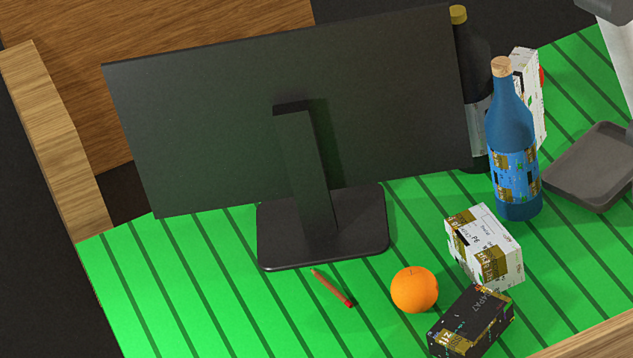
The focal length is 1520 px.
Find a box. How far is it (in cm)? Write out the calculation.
Location: (470, 324)
Opposite edges: (449, 307), (491, 345)
Apparent size = √((491 − 449)² + (345 − 307)²) = 57 px
Physical size ≈ 8.4 cm
Depth = focal length × physical size ÷ apparent size = 1520 × 8.4 ÷ 57 = 224.0 cm
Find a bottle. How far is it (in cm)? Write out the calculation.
Location: (512, 148)
Opposite edges: (486, 142), (534, 135)
Apparent size = √((534 − 486)² + (142 − 135)²) = 49 px
Physical size ≈ 7.5 cm
Depth = focal length × physical size ÷ apparent size = 1520 × 7.5 ÷ 49 = 232.7 cm
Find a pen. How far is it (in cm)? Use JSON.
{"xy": [332, 289], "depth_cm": 240.5}
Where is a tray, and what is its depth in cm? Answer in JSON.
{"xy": [593, 168], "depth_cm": 250.4}
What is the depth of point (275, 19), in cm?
404.5
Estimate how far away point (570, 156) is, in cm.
253.4
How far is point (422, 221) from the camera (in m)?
2.49
